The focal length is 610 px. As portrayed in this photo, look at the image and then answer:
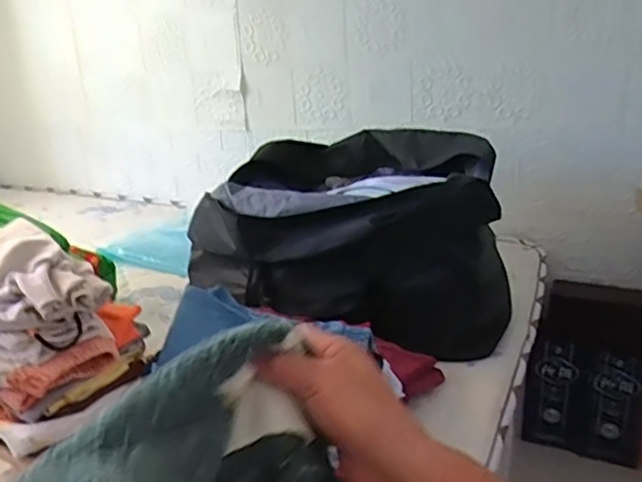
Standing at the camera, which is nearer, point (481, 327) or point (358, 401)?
point (358, 401)

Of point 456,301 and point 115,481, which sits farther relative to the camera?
point 456,301

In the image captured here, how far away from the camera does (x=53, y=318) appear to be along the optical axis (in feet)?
2.058

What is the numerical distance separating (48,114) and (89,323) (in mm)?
1688

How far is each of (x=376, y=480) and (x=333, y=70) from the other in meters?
1.433

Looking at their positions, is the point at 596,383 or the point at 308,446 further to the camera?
the point at 596,383

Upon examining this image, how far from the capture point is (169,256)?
1439 mm

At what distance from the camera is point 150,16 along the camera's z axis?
185.0 centimetres

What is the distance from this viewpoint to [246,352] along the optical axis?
363 millimetres

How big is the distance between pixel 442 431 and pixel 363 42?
1.078 meters

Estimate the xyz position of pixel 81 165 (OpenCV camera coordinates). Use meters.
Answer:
(-0.842, -0.265, 2.147)

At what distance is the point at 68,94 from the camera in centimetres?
206.0

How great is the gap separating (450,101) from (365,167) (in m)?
0.304

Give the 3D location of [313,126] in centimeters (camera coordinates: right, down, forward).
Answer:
(-2.1, -32.6, 174.5)

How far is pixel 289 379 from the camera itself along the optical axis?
37.7cm

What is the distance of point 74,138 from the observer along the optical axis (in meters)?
2.113

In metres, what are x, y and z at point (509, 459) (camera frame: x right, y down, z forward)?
(0.493, 0.573, 1.603)

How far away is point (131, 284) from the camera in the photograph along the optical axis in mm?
1370

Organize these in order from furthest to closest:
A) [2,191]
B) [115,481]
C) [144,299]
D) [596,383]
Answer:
[2,191] → [596,383] → [144,299] → [115,481]

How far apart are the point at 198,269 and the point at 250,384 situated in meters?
0.826

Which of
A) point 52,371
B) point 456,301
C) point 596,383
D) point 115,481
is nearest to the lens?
point 115,481

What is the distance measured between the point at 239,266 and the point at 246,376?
0.759 metres

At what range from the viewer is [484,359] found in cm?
101.3
